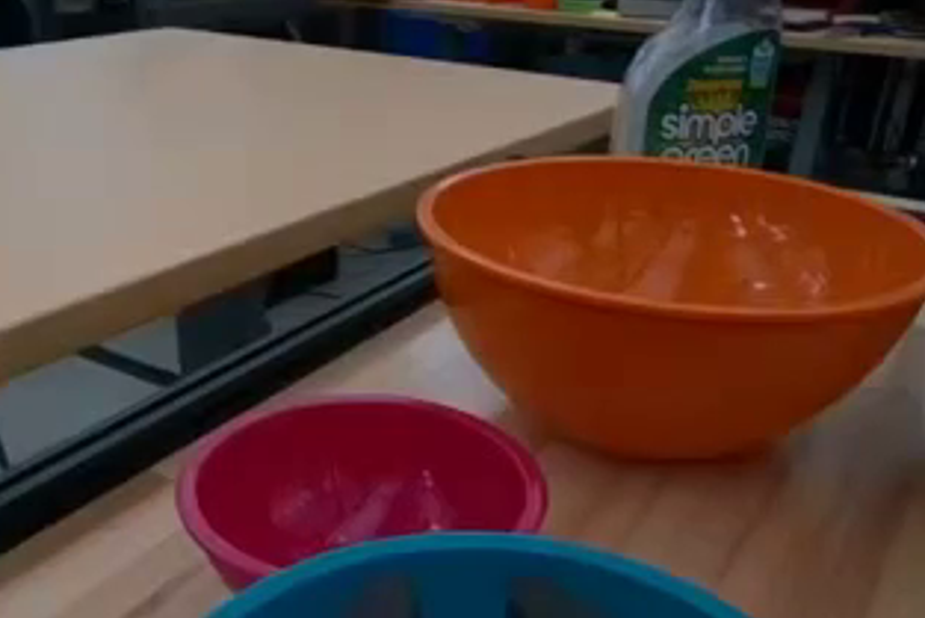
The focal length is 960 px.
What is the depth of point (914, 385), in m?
0.492
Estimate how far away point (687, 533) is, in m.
0.372
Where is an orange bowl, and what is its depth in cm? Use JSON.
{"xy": [698, 338], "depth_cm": 33.8}
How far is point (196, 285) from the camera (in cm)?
53.2
